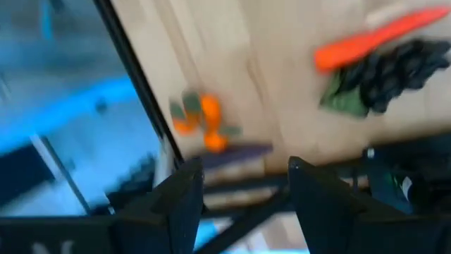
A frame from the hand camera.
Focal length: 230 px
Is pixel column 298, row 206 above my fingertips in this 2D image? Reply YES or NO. NO.
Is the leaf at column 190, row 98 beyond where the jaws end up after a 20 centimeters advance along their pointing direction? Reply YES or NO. YES.
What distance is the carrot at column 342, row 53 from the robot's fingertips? Approx. 233 millimeters.
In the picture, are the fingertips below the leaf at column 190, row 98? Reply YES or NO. YES.
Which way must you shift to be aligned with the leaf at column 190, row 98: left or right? Left.
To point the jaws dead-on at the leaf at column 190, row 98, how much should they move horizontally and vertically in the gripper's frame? Left 66 millimeters / down 29 millimeters.
